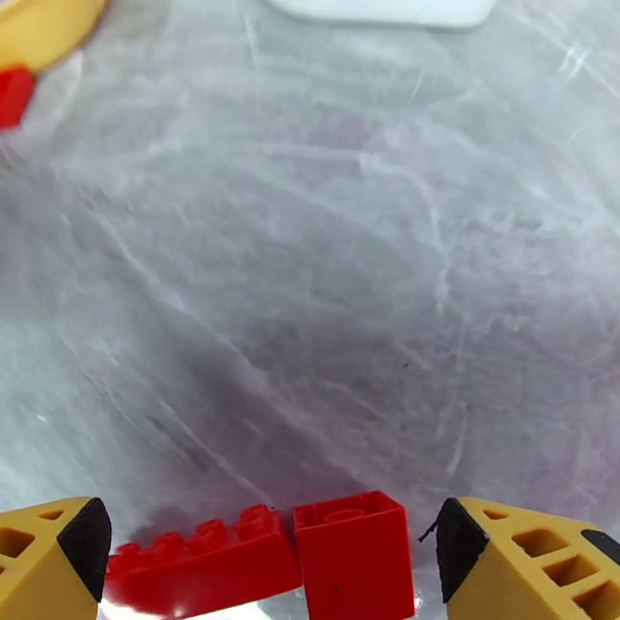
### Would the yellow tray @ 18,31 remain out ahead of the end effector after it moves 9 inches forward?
no

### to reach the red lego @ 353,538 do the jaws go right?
yes

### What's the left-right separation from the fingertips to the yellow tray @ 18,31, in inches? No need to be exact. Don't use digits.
left: five inches

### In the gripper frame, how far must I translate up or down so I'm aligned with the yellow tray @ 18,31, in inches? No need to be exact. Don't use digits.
up: five inches

